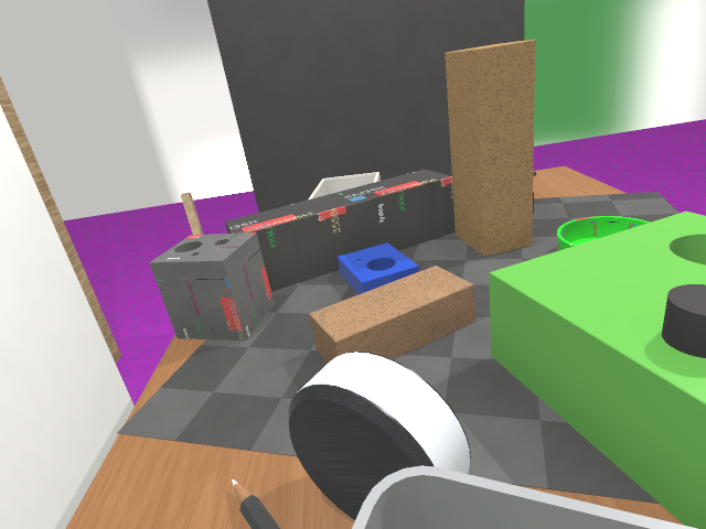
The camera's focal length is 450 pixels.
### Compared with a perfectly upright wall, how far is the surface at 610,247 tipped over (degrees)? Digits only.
90

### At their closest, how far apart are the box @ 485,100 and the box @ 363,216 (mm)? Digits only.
8

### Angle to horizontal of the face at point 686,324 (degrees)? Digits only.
90

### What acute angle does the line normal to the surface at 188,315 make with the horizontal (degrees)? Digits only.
0

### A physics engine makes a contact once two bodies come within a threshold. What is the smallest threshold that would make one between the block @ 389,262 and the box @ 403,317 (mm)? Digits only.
35

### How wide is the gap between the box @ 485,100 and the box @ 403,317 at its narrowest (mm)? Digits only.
98

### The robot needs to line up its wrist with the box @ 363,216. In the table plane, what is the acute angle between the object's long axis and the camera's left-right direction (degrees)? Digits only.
24

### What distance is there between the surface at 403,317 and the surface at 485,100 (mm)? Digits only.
224

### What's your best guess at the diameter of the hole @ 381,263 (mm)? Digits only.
30

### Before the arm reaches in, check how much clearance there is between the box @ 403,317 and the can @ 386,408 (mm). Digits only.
64

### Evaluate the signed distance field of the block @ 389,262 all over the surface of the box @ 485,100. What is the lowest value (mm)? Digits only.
83

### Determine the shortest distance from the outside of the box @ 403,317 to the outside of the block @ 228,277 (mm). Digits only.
71

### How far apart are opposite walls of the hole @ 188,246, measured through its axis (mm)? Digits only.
25

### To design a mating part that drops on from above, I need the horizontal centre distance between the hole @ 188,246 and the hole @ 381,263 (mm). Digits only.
173

